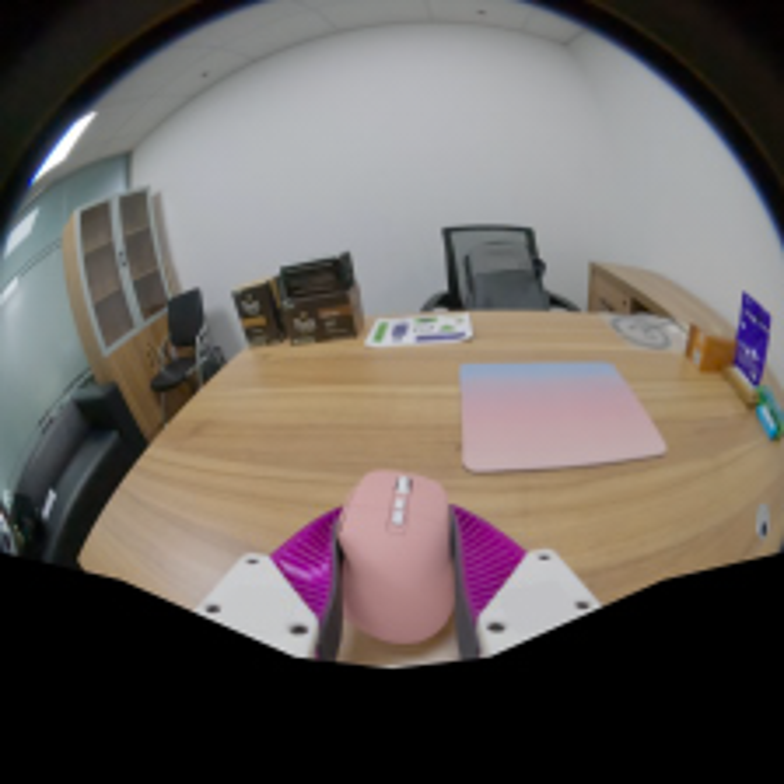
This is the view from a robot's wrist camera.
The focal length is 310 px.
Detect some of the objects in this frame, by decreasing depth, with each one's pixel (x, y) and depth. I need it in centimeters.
- black chair: [187, 327]; 178.0 cm
- black chair: [488, 264]; 110.4 cm
- black cardboard box: [257, 302]; 60.3 cm
- black cardboard box: [309, 316]; 58.8 cm
- white paper sheet: [453, 327]; 58.7 cm
- black cardboard box: [320, 278]; 55.2 cm
- pink blue mouse pad: [516, 418]; 34.3 cm

